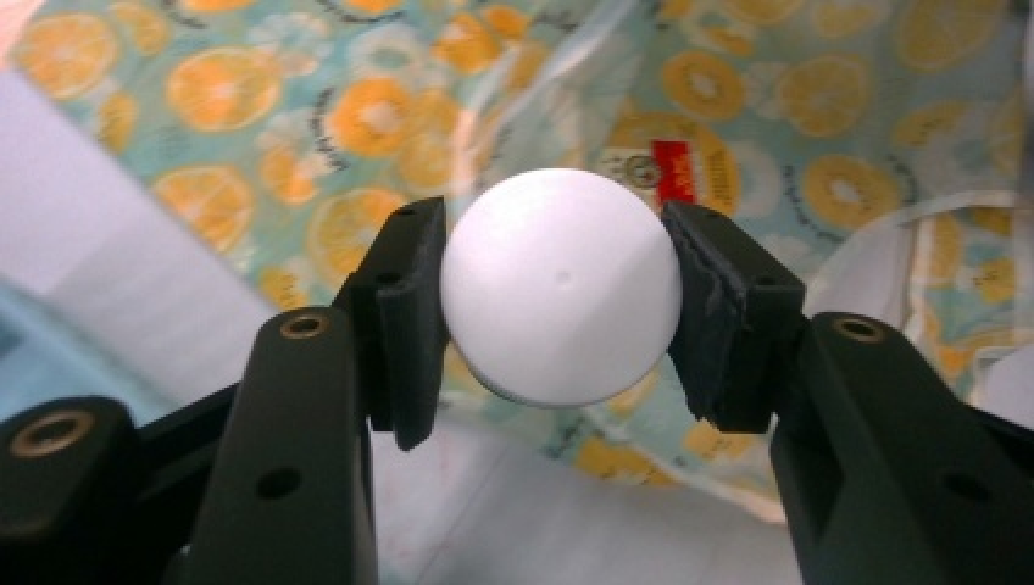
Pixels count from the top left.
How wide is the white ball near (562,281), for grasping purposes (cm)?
roughly 3.7 cm
